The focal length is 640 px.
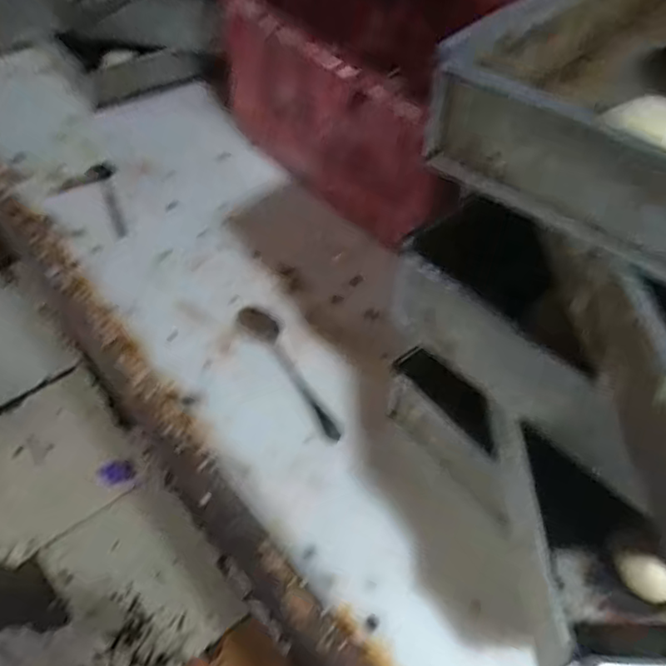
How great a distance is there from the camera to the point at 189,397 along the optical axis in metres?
0.572

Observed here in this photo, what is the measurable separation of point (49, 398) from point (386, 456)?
4.182 feet

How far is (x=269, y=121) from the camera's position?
0.772 metres

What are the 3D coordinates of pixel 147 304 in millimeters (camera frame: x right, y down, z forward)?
(-183, -28, 636)

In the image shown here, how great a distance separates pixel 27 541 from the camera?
1.396m

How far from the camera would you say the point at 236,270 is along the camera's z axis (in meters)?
0.675

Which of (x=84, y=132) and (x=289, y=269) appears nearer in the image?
(x=289, y=269)

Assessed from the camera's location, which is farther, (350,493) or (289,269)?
(289,269)

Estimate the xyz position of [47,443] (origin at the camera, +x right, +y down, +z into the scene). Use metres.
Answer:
(-0.677, 0.261, 1.521)

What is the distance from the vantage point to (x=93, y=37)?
0.812 metres

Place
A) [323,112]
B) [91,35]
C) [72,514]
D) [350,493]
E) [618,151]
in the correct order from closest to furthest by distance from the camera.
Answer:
[618,151] → [350,493] → [323,112] → [91,35] → [72,514]

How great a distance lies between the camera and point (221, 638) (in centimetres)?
126.2

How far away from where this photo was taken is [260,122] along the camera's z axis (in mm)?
791

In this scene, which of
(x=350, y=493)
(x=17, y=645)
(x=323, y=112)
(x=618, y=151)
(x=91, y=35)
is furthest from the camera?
(x=17, y=645)

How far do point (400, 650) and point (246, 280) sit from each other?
37.6 cm

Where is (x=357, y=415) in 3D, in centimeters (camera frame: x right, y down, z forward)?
(2.2, 7.3, 57.3)

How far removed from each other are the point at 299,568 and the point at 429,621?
0.103 metres

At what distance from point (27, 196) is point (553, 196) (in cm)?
65.5

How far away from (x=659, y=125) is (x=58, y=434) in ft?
5.035

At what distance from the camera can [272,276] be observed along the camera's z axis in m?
0.678

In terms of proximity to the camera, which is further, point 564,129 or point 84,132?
point 84,132

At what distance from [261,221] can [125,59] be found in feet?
1.111

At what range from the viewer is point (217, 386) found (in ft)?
1.904
